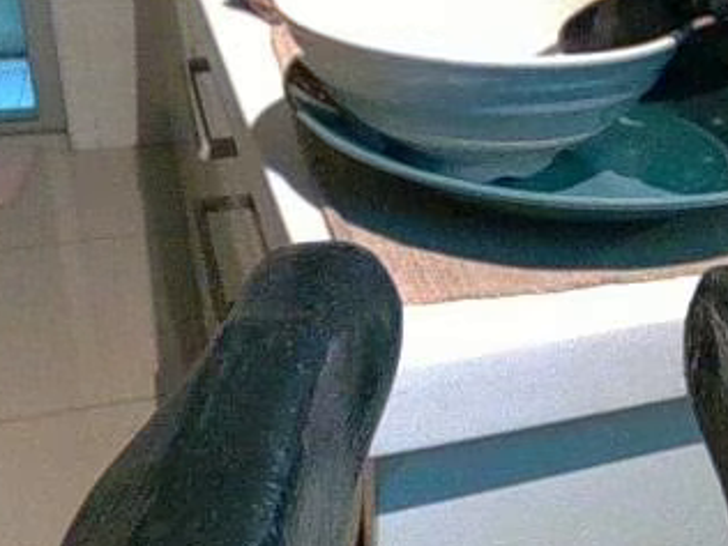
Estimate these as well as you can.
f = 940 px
[request] Identify the one closer to the camera: point (623, 404) or point (618, 531).
[reply] point (623, 404)
[request] Point (425, 542) closer than 20 centimeters to the lens?
[reply] No
[request] What's the range from the camera to point (676, 132)? Answer in centimeters. Digits only.
[reply] 41.1
[request] Between point (466, 102) and point (238, 362), which is nearer the lens?
[reply] point (238, 362)
[request] How far is point (176, 402) from me, looking through this camera? Answer in centimeters. Digits only.
[reply] 7.3
[request] How much is the distance from point (466, 102) to point (176, 402)? Answer in centimeters. Digits only.
[reply] 26.8
